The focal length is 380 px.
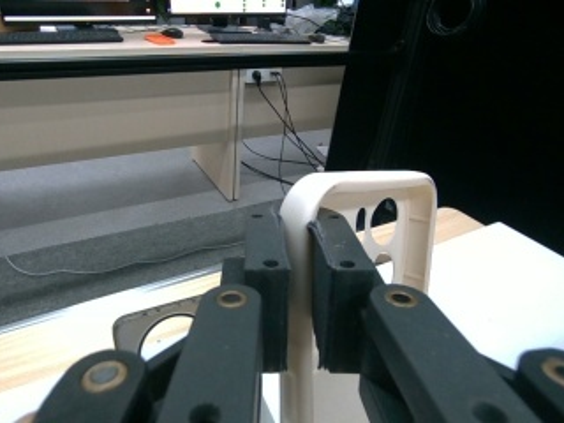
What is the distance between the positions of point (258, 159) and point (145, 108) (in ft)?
3.12

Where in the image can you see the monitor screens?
(152, 6)

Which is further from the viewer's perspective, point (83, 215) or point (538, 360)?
point (83, 215)

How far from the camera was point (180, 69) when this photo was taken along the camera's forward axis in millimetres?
1048

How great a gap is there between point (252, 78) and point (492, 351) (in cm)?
143.4

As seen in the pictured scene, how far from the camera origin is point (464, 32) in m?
1.21

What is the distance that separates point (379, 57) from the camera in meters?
1.38

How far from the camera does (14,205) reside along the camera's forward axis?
175.9 cm

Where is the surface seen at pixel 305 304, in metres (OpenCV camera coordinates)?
(0.006, 0.024, 0.101)

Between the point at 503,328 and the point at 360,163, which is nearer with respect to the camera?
the point at 503,328

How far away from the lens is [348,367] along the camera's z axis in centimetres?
8.5

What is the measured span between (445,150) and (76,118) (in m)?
1.37

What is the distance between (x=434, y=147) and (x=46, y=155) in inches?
57.76

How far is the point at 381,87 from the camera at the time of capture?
4.808 ft

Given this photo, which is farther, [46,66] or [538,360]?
[46,66]

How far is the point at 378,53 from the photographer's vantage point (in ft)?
4.51

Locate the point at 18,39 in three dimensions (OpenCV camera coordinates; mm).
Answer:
(-933, -609, 1292)

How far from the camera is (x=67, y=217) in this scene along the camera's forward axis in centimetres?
171.9
